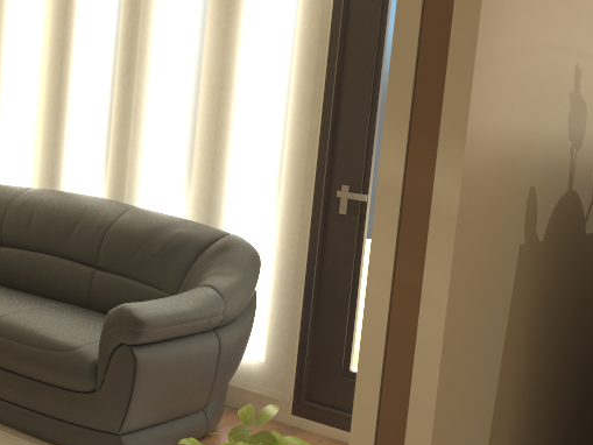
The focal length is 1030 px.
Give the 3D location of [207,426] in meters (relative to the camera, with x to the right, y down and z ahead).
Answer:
(-0.38, 0.88, 4.49)

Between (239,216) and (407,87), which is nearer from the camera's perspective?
(407,87)

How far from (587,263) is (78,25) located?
429 centimetres

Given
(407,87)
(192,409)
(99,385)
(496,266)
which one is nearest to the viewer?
(407,87)

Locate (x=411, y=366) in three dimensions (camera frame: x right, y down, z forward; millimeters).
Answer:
(139, 173, 1257)

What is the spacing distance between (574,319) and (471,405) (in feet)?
1.26

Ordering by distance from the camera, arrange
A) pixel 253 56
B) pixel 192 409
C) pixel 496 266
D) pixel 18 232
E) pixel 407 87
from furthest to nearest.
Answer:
pixel 18 232 > pixel 253 56 > pixel 192 409 > pixel 496 266 > pixel 407 87

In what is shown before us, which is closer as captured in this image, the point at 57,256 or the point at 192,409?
the point at 192,409

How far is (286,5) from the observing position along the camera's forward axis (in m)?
4.74

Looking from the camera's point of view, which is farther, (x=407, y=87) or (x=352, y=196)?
(x=352, y=196)

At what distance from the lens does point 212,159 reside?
5.00 metres

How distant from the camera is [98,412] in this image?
407 cm

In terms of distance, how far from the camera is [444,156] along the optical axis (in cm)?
122

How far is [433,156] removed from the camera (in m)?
1.23

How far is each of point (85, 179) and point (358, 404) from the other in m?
4.37

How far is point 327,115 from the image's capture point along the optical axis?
466 centimetres

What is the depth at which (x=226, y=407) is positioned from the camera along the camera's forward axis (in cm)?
501

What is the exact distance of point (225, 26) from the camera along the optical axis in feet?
16.2

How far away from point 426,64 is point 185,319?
3041 mm

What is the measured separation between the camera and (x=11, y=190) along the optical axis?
5.39 metres

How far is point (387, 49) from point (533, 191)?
10.5ft

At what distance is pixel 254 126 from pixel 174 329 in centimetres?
119

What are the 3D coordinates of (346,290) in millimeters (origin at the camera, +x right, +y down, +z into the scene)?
(225, 306, 4673)
